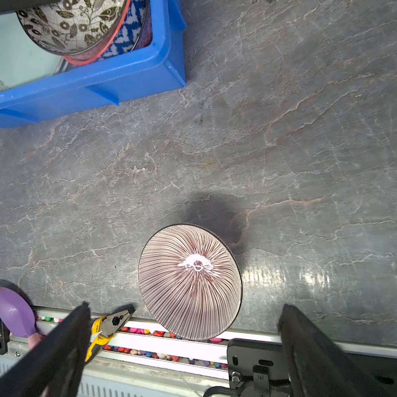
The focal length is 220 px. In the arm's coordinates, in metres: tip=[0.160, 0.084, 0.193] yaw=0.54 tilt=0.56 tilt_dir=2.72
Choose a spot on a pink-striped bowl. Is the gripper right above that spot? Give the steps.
Pink-striped bowl: at (189, 280)
Spot straight below the gripper: (227, 245)
Offset right in the image ≈ -0.052 m
Offset up in the image ≈ -0.055 m
Image right, in the arm's axes = (cos(yaw), sin(yaw)) = (cos(0.54), sin(0.54)) = (0.858, 0.514)
Image up, in the arm's axes = (-sin(yaw), cos(yaw)) = (-0.514, 0.858)
Move = offset right × image right + offset up × image up = -0.052 × (0.858, 0.514) + (-0.055) × (-0.514, 0.858) = (-0.016, -0.074) m
New position = tip + move = (0.160, 0.084) + (-0.016, -0.074) = (0.144, 0.010) m
Length of the move = √((-0.016)² + (-0.074)²) = 0.076 m
Lined up (within 0.02 m)? 0.076 ≥ 0.02, so no
